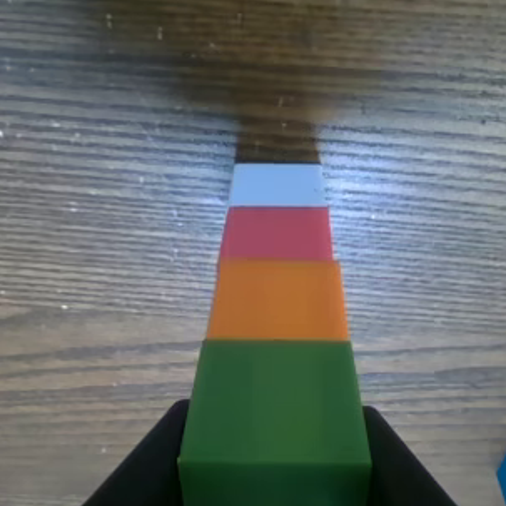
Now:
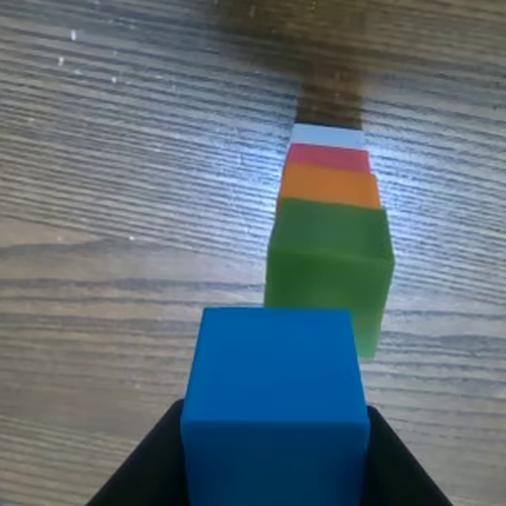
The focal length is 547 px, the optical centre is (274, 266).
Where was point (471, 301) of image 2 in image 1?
[468, 334]
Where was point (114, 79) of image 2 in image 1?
[0, 132]
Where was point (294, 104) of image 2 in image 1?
[232, 141]
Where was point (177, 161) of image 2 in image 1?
[99, 219]
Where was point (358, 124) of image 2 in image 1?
[314, 156]
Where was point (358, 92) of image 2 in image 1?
[309, 119]
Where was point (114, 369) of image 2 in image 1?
[74, 437]
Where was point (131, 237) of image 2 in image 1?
[63, 306]
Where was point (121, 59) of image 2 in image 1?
[3, 108]
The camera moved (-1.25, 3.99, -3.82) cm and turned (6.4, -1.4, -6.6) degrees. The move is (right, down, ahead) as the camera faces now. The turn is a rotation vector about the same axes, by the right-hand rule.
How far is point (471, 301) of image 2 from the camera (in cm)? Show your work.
Match in image 1: (468, 334)
Lens distortion: small
Without the rotation = (468, 334) rotated by (-6.4, 1.4, 6.6) degrees = (475, 422)
Disparity in y = 422 − 301 = 121 px
Pixels from centre = 422 − 266 = 156 px
Depth = (focal length × move down − pixels from centre × move ahead) / disparity = (547 × 3.99 − 156 × (-3.82)) / 121 = (2182.53 − (-595.92)) / 121 = 2778.45 / 121 = 23.0 cm
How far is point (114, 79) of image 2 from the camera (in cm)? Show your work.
Match in image 1: (0, 132)
Lens distortion: small
Without the rotation = (0, 132) rotated by (-6.4, 1.4, 6.6) degrees = (36, 168)
Disparity in y = 168 − 79 = 89 px
Pixels from centre = 168 − 266 = -98 px
Depth = (focal length × move down − pixels from centre × move ahead) / disparity = (547 × 3.99 − (-98) × (-3.82)) / 89 = (2182.53 − 374.36) / 89 = 1808.17 / 89 = 20.3 cm
